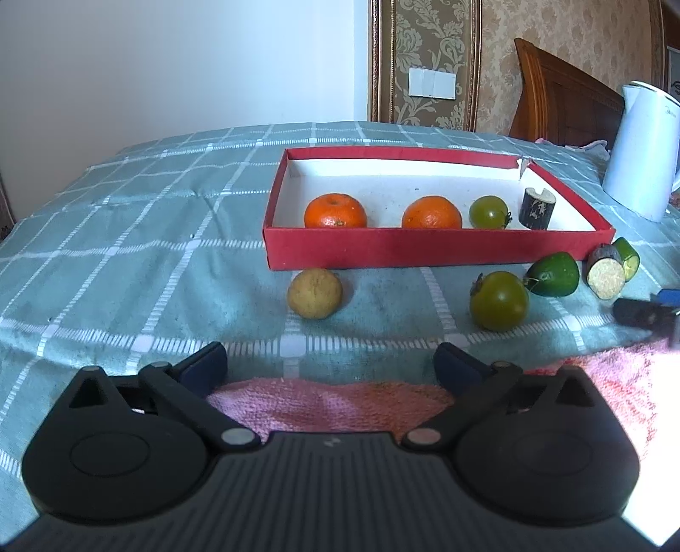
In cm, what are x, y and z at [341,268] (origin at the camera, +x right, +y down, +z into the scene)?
(0.7, 0.0, 21.4)

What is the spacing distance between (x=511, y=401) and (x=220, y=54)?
0.938 meters

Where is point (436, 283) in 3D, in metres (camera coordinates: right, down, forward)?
(0.071, 0.010, 0.204)

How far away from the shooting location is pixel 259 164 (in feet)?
1.337

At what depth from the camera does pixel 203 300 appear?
188mm

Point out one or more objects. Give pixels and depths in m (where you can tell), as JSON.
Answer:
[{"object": "pink towel", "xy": [332, 404], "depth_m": 0.116}, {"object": "dark cane stub", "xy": [536, 209], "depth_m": 0.250}, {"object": "white kettle", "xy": [646, 149]}, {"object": "red box", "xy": [425, 251], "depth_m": 0.208}, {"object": "green cut fruit", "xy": [555, 274], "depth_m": 0.176}, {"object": "small green tomato", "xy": [489, 211], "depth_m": 0.238}]

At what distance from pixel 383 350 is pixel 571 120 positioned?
1.452m

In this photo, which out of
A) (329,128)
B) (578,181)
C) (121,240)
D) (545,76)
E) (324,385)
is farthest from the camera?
(545,76)

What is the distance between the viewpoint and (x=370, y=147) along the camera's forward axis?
0.346 meters

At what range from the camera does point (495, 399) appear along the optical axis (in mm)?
72

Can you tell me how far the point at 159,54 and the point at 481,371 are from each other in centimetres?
96.6

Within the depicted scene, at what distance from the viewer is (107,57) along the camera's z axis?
56.2cm

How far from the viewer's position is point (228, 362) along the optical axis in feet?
0.497

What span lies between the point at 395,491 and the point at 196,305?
0.170 m

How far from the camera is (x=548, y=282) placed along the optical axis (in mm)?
178

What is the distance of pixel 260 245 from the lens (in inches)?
9.48

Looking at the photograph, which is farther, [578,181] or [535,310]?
[578,181]

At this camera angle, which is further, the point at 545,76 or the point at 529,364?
the point at 545,76
